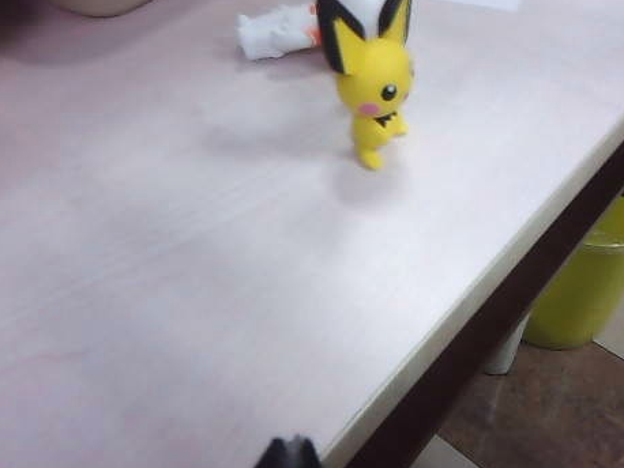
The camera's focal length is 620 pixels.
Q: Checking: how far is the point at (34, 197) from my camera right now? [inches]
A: ~10.0 inches
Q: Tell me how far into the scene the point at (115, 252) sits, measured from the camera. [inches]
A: ~9.2 inches
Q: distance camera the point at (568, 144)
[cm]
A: ~25.5 centimetres
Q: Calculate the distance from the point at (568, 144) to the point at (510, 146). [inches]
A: ~1.0 inches
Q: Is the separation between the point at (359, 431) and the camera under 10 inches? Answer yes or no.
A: yes
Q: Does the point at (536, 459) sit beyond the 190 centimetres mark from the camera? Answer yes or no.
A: no
